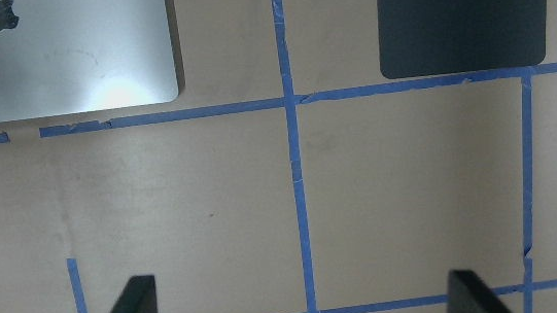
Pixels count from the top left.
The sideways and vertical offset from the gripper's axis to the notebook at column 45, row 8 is 218 millimeters left and 124 millimeters up.
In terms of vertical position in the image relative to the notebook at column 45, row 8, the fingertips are further down.
